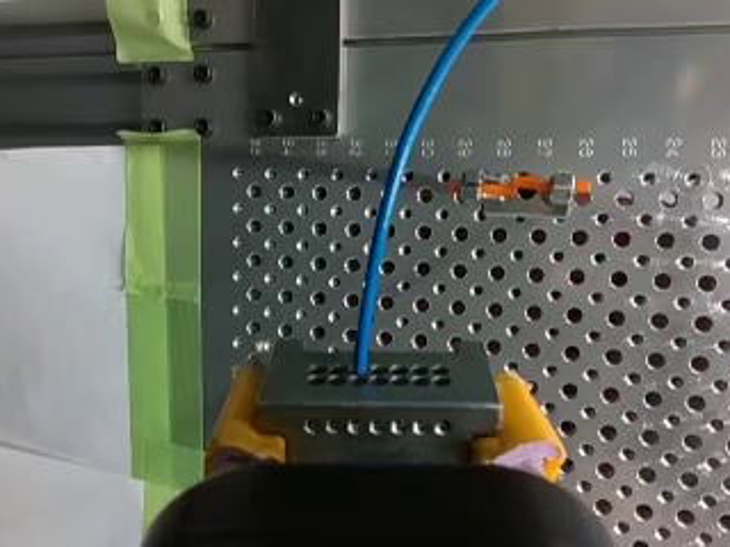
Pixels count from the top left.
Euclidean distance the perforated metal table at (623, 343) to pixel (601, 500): 87 mm
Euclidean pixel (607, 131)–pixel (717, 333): 113 mm
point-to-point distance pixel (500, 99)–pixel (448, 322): 120 mm
